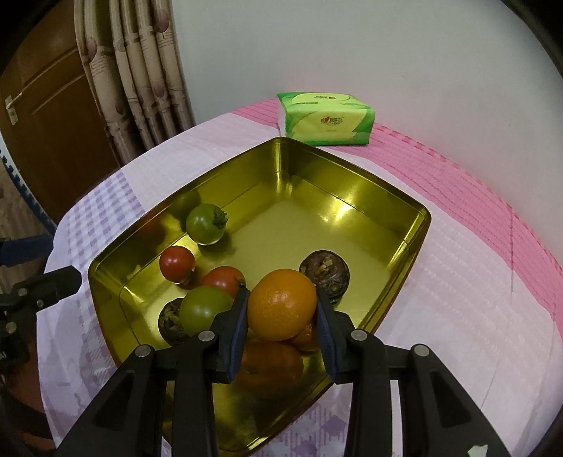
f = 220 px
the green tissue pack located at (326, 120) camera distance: 10.2 inches.
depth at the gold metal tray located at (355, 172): 7.3 inches.
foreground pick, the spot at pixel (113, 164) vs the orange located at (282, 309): The orange located at (282, 309).
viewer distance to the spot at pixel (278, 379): 3.9 inches.
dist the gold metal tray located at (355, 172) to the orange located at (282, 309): 5.8 inches.
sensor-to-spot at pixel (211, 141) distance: 12.5 inches.
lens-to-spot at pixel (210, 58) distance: 21.6 inches.
